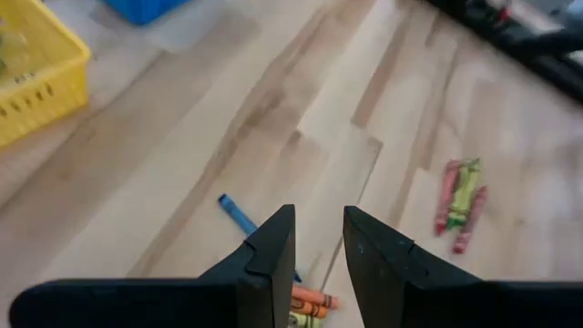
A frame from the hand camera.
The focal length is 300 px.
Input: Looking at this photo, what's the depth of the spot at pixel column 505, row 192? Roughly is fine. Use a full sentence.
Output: From the viewpoint of this photo, the spot at pixel column 505, row 192 is 0.34 metres away.
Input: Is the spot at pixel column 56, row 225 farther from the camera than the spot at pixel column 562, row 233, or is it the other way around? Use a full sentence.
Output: Comparing the spot at pixel column 562, row 233 and the spot at pixel column 56, row 225, the more distant object is the spot at pixel column 562, row 233.
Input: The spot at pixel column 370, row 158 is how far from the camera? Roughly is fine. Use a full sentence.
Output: Along the camera's viewing axis, the spot at pixel column 370, row 158 is 0.30 metres out.
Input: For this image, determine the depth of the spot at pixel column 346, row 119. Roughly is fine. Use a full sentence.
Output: The spot at pixel column 346, row 119 is at a depth of 0.31 metres.
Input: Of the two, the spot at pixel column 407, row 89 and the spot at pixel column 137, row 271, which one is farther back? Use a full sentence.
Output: Between the spot at pixel column 407, row 89 and the spot at pixel column 137, row 271, the more distant from the lens is the spot at pixel column 407, row 89.
